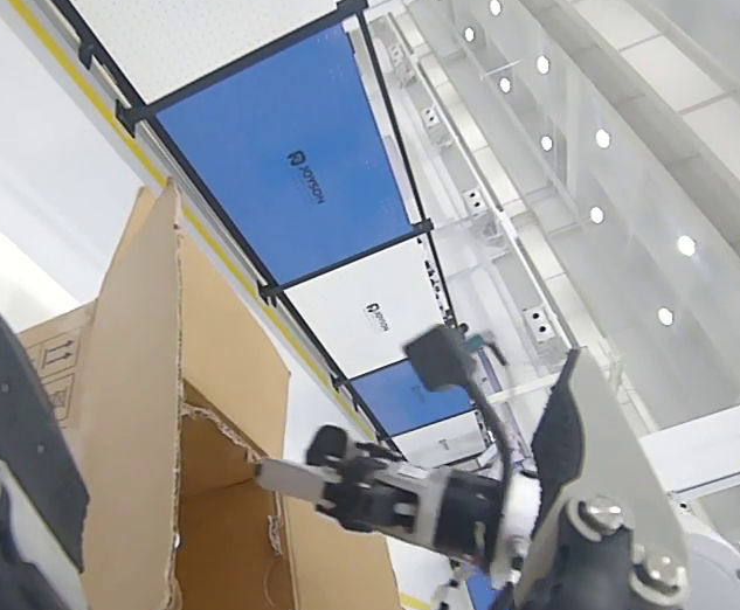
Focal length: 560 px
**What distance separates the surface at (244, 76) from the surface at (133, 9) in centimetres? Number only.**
53

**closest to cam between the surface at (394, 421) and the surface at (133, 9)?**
surface at (133, 9)

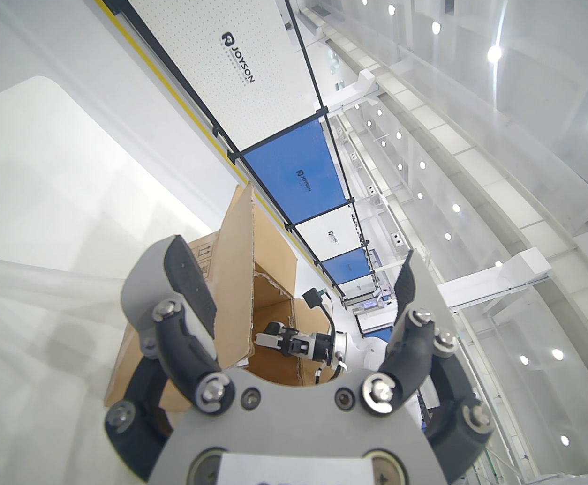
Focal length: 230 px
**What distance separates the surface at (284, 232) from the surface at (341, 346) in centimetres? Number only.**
311

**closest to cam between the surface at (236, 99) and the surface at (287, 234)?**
surface at (236, 99)

